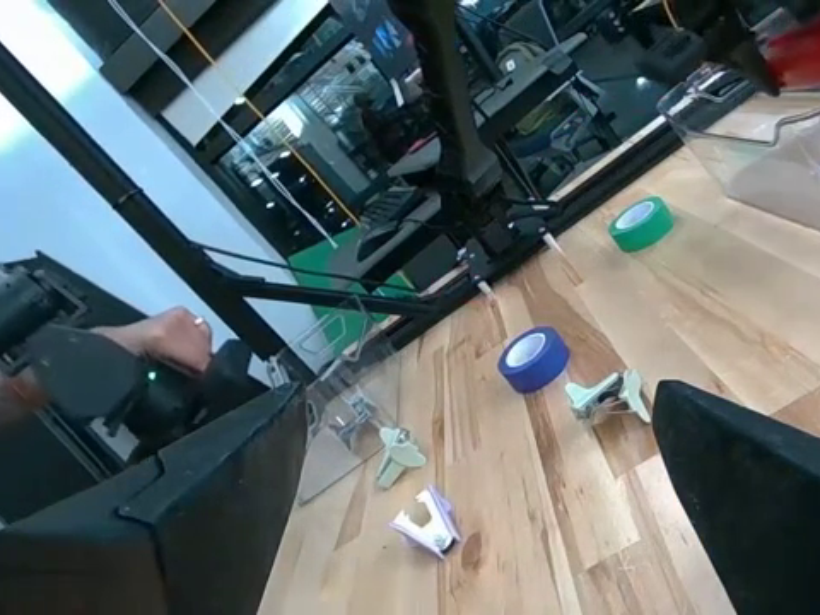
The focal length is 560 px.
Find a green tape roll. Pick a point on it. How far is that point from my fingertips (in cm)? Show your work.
Where the fingertips would meet: pixel (493, 402), depth: about 10.9 cm
Green tape roll: pixel (641, 224), depth: about 55.0 cm
Forward = object depth - fingertip depth = 55.0 - 10.9 = 44.1 cm
Right of the fingertips: about 18.9 cm
Down from the fingertips: about -10.0 cm
Straight-line distance = sqrt(forward^2 + right^2 + down^2) = sqrt(44.1^2 + 18.9^2 + (-10.0)^2) = 49.0 cm
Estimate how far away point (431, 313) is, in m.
0.793
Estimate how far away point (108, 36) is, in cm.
330.3
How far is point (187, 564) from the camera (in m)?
0.065
